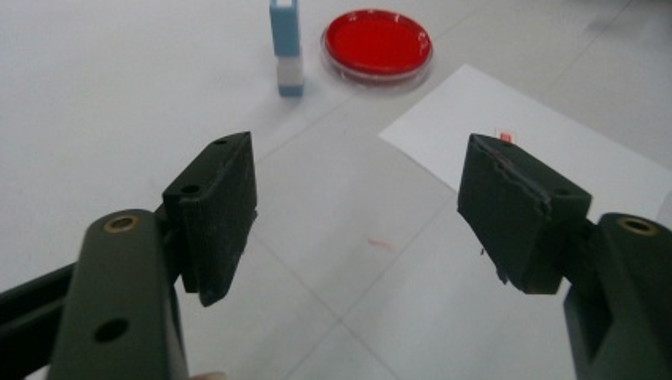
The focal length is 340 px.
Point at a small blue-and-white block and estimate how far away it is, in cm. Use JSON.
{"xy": [286, 49], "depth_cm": 19.5}
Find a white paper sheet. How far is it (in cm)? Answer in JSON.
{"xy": [555, 149], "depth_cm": 20.9}
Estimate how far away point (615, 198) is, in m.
0.19
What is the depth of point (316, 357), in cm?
13.7
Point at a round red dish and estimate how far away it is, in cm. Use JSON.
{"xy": [378, 43], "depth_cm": 24.3}
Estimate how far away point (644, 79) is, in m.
0.26
